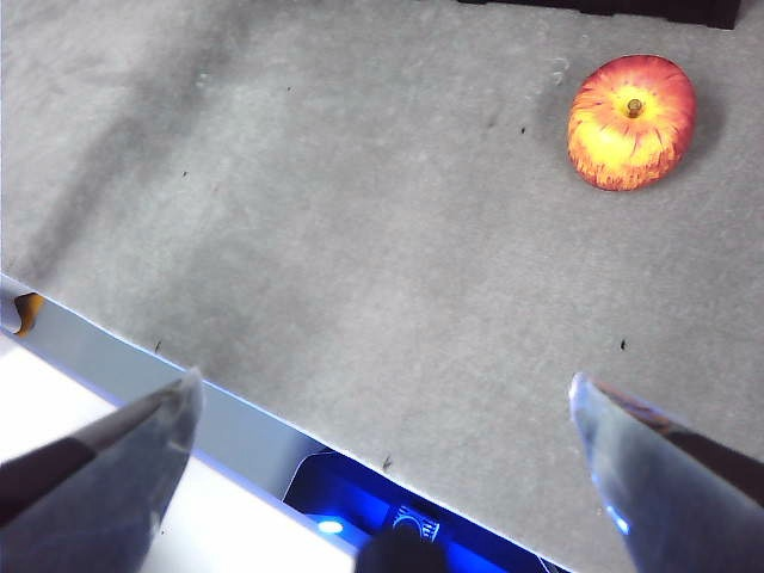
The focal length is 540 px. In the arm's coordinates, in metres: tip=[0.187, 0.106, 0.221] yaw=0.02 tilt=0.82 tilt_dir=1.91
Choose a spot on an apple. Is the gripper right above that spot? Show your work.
Apple: at (633, 112)
Spot straight below the gripper: (502, 461)
Offset right in the image ≈ 0.094 m
Offset up in the image ≈ 0.176 m
Image right, in the arm's axes = (cos(yaw), sin(yaw)) = (cos(0.02), sin(0.02)) = (1.000, 0.020)
Image up, in the arm's axes = (-sin(yaw), cos(yaw)) = (-0.020, 1.000)
Move = offset right * image right + offset up * image up = 0.094 * (1.000, 0.020) + 0.176 * (-0.020, 1.000) = (0.090, 0.178) m
Target = tip + move = (0.187, 0.106) + (0.090, 0.178) = (0.277, 0.284) m
Distance to move = sqrt(0.090^2 + 0.178^2) = 0.199 m
Lined up (within 0.02 m)? 0.199 >= 0.02, so no
